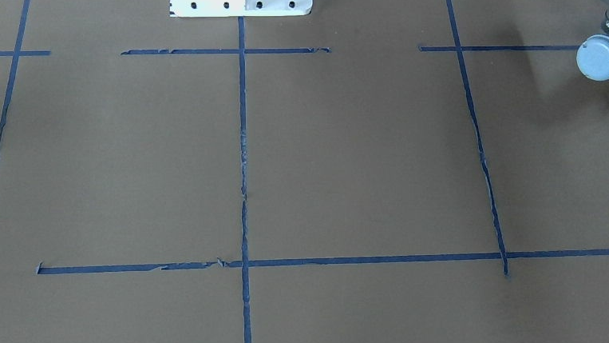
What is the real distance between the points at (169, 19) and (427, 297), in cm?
66.9
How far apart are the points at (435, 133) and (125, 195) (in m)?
0.529
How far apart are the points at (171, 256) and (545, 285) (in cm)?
57.3
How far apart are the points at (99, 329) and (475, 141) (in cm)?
67.8
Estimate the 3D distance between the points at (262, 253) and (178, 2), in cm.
50.7
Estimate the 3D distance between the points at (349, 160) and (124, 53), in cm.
44.4
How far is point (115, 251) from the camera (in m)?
0.832
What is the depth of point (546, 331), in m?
0.812
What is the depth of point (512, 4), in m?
1.073
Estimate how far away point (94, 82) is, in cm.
96.0
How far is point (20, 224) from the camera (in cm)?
84.4
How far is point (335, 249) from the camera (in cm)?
85.0
